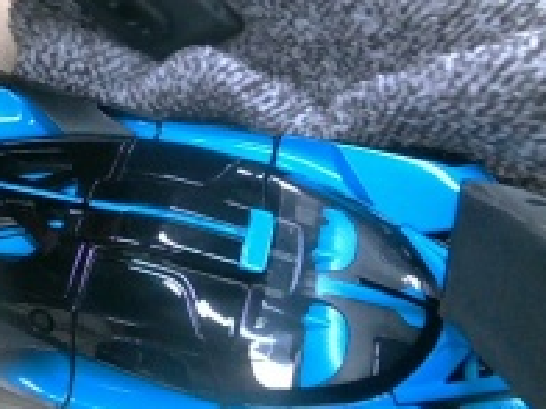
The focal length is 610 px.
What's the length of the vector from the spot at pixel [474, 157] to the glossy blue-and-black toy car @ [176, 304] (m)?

Approximately 0.066 m.

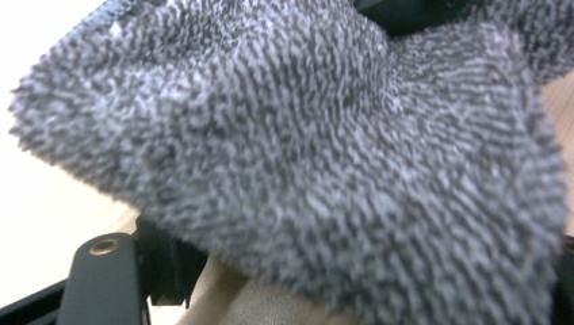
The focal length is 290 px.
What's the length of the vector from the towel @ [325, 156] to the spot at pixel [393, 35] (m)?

Approximately 0.039 m.

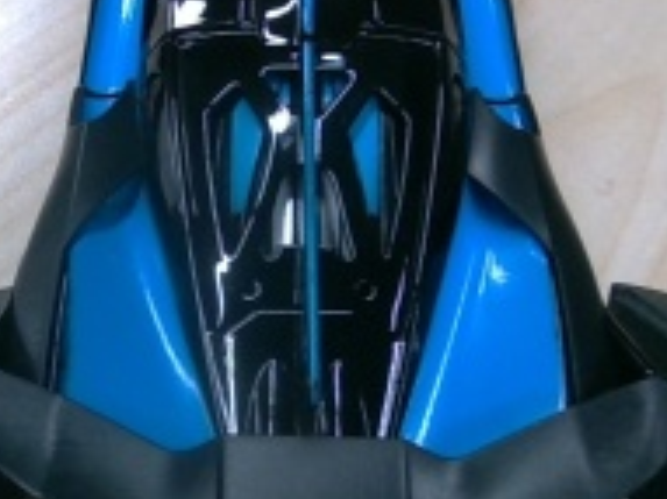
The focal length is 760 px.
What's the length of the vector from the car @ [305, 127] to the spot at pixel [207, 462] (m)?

Approximately 0.035 m.

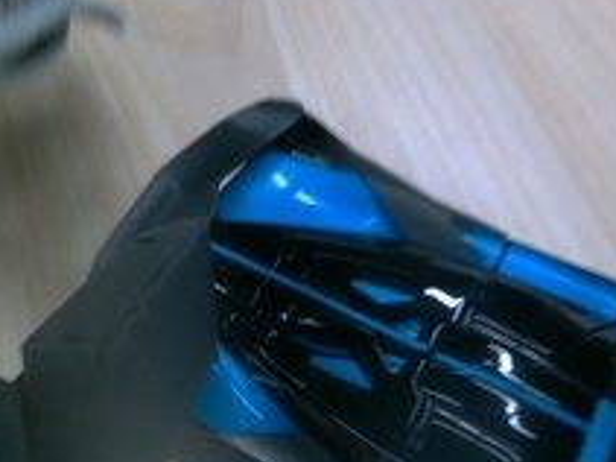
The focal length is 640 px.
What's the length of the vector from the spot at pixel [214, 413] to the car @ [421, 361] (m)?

Approximately 0.036 m.

